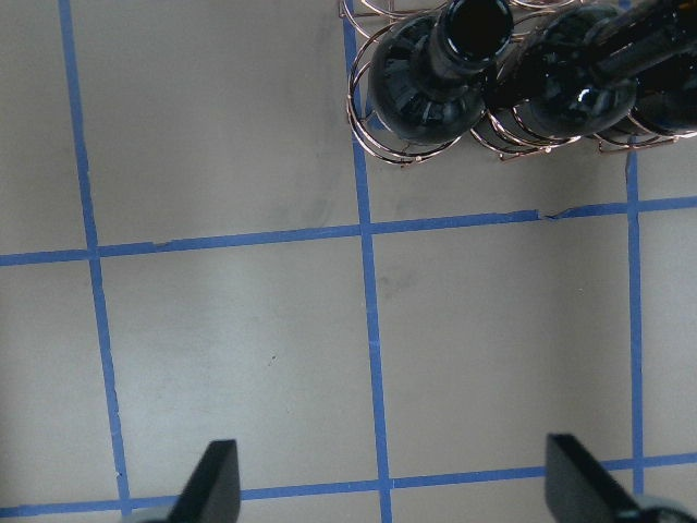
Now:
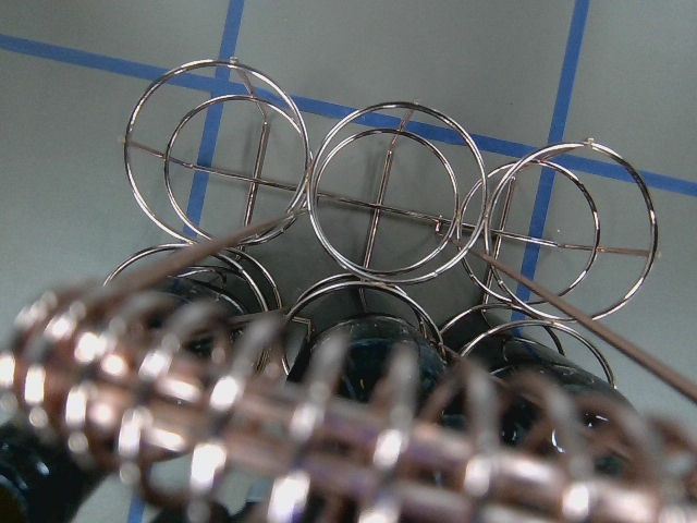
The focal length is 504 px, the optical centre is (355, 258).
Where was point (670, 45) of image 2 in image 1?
out of view
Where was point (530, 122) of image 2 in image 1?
out of view
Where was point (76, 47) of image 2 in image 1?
out of view
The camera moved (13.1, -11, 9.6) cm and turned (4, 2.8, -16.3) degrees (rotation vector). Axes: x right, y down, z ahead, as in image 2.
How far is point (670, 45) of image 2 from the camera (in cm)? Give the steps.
Same point in image 1: out of view, so can't triangulate
Depth ~ 35.4 cm
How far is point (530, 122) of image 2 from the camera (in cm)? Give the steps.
Same point in image 1: out of view, so can't triangulate
Depth ~ 35.3 cm
